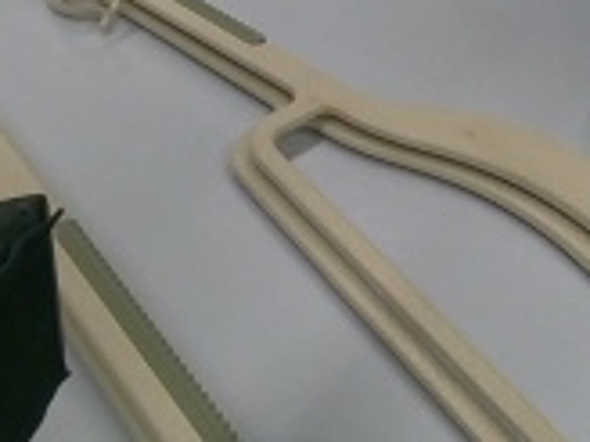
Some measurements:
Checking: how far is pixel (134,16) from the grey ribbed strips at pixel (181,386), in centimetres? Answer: 12.1
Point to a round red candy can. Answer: no round red candy can in view
